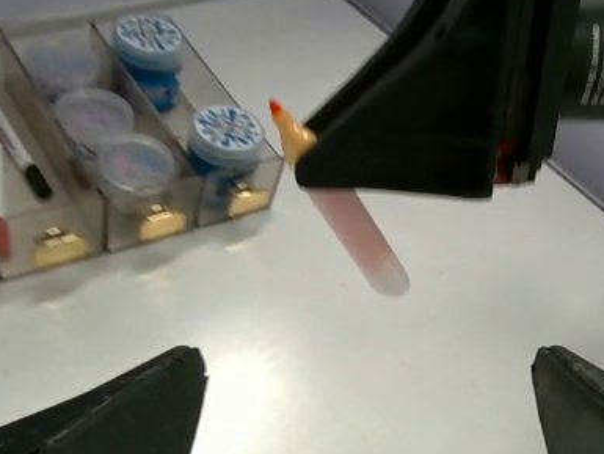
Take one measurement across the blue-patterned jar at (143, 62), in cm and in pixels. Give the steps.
Actual size ≈ 5.5 cm
Edges: (119, 60), (181, 65)
Apparent size = √((181 − 119)² + (65 − 60)²) = 62 px
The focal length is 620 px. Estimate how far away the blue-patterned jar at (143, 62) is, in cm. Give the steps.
Distance = focal length × actual size ÷ apparent size = 620 × 5.5 ÷ 62 = 55.0 cm
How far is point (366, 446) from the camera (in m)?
0.47
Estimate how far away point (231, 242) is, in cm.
54.7
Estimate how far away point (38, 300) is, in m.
0.45
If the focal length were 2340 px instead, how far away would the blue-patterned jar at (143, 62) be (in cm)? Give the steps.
Distance = focal length × actual size ÷ apparent size = 2340 × 5.5 ÷ 62 = 207.6 cm
